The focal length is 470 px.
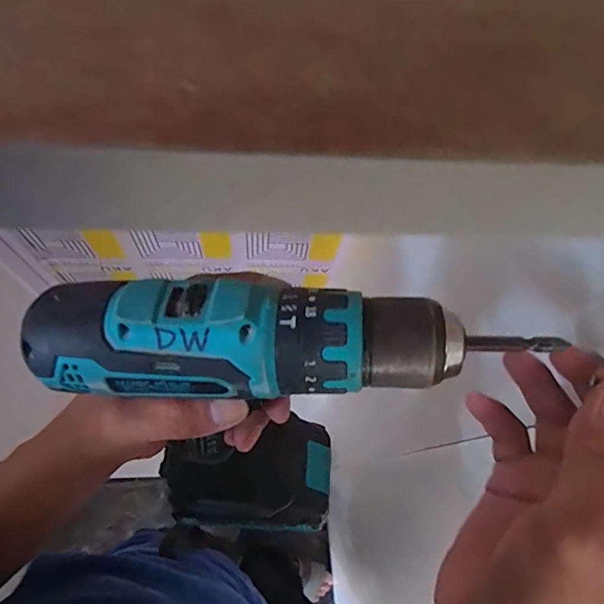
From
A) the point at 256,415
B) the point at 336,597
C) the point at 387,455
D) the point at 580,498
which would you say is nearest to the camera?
the point at 580,498

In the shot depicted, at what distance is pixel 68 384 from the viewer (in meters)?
0.205

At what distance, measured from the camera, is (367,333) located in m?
0.187

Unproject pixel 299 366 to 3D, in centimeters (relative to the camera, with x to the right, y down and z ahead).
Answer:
(-0.1, 2.6, 18.7)

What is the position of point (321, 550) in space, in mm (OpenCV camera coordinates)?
(50, 639, 1202)

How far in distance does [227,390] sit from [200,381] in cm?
1.2

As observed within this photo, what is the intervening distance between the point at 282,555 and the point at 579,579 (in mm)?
1166

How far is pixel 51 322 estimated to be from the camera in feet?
0.650

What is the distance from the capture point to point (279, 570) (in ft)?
3.663

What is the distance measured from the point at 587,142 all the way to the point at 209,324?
0.265 m

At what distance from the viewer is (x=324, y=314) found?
18.8 centimetres

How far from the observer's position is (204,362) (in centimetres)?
18.8

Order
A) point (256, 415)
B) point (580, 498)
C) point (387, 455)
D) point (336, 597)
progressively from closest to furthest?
point (580, 498)
point (256, 415)
point (387, 455)
point (336, 597)

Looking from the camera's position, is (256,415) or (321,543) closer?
(256,415)

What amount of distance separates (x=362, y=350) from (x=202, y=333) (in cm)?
6.4

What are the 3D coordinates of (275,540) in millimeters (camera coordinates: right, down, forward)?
(-69, 614, 1202)

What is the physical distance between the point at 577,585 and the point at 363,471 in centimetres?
95.9

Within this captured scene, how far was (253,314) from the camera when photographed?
0.185 meters

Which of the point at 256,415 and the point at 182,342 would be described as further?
the point at 256,415

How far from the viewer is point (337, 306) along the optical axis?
0.627 feet

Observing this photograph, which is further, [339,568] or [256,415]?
[339,568]

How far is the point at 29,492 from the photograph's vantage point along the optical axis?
0.905ft
